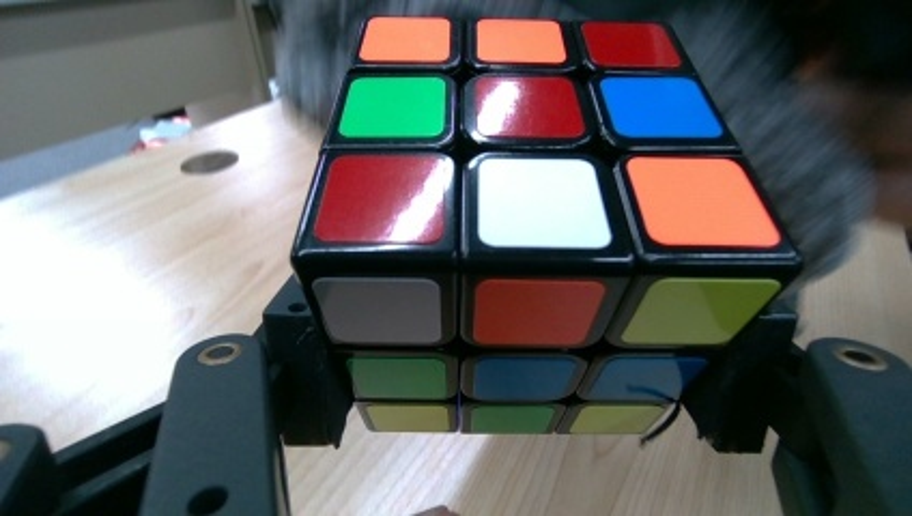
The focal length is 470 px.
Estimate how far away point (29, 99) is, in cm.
121.6
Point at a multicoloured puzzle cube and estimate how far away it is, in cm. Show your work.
Position in the image: (543, 248)
Edges: (302, 222), (782, 231)
Apparent size = sqrt((782 - 302)**2 + (231 - 222)**2) = 480 px
Actual size ~ 6.5 cm
Depth = focal length * actual size / apparent size = 470 * 6.5 / 480 = 6.4 cm
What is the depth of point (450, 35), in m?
0.086
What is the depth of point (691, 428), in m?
0.195
